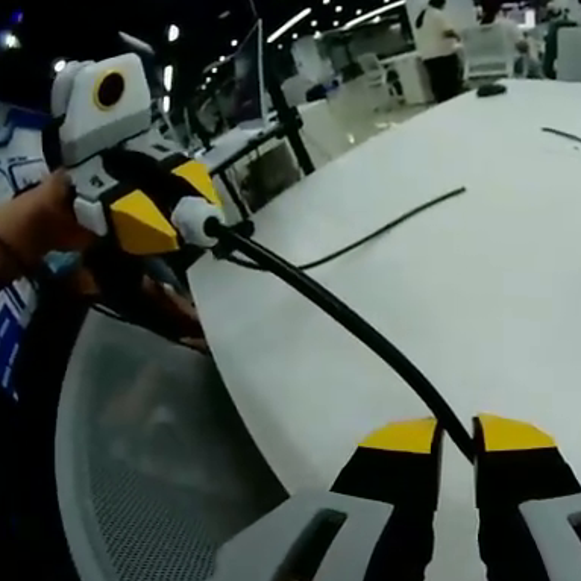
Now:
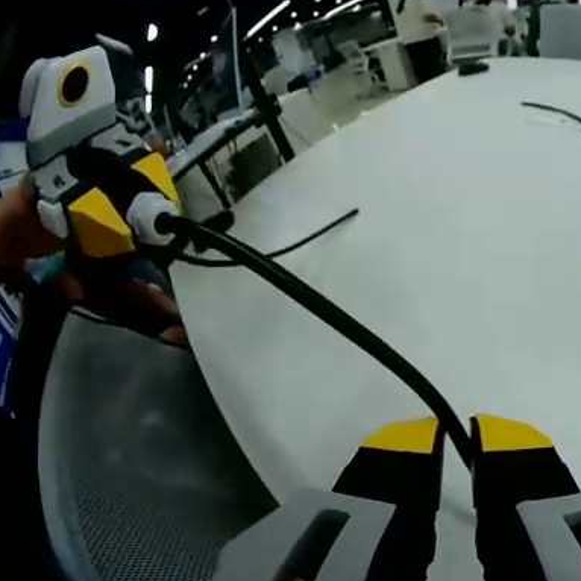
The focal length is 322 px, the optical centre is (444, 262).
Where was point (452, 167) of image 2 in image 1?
[469, 190]
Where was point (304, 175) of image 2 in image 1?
[325, 189]
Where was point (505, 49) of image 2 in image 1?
[521, 68]
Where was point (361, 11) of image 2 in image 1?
[381, 23]
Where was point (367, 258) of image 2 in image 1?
[387, 275]
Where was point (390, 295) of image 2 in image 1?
[408, 310]
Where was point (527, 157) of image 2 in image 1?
[541, 183]
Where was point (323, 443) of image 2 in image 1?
[340, 445]
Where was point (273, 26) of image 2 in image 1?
[293, 34]
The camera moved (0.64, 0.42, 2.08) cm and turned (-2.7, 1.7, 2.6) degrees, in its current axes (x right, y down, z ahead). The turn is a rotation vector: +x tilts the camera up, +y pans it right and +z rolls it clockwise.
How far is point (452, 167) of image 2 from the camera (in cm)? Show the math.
In image 1: (469, 190)
Lens distortion: small
Corrected for the turn = (469, 190) rotated by (2.7, -1.7, -2.6) degrees = (456, 173)
Parallax in y = 173 − 167 = 6 px, too small to triangulate
Depth ≈ 43.0 cm
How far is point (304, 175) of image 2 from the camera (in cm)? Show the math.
In image 1: (325, 189)
Lens distortion: too large to triangulate
Depth ≈ 55.2 cm
